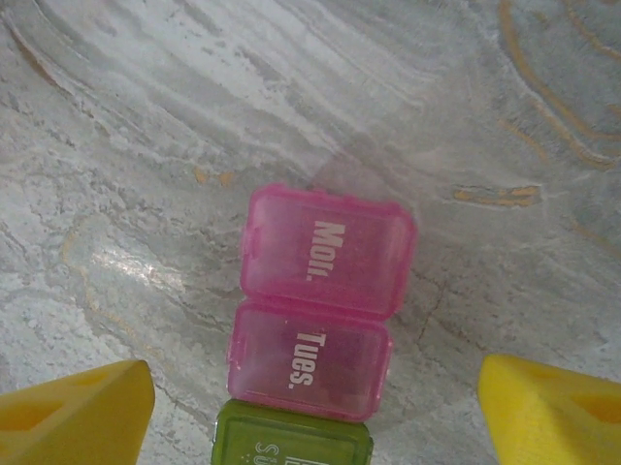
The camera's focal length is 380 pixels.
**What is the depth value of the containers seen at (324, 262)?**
about 9.1 cm

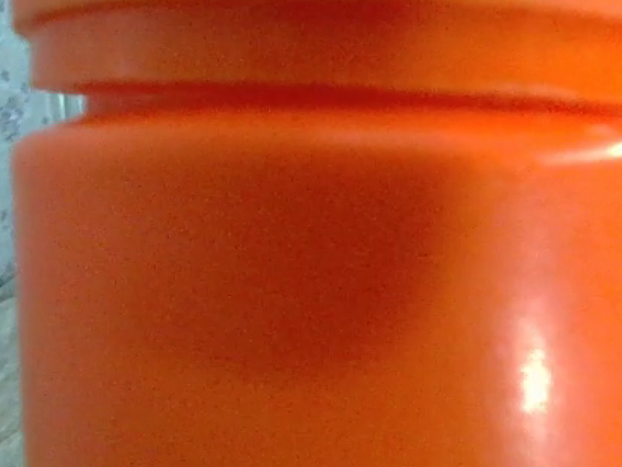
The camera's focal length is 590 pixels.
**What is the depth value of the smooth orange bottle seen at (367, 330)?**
about 4.5 cm

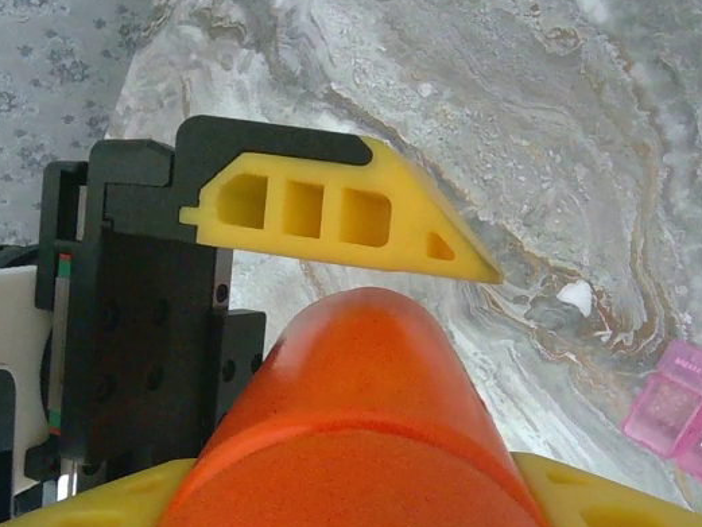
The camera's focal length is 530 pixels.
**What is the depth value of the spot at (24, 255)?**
about 13.6 cm

